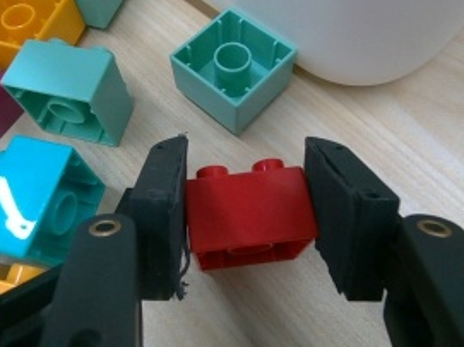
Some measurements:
the teal block @ (233, 64), width
Give it in m. Tell me briefly.
=> From the image, the width of the teal block @ (233, 64) is estimated at 0.04 metres.
Estimate how far from the lens the teal block @ (233, 64) is. Give it in m. Tell me briefly.
=> The depth of the teal block @ (233, 64) is 0.14 metres.
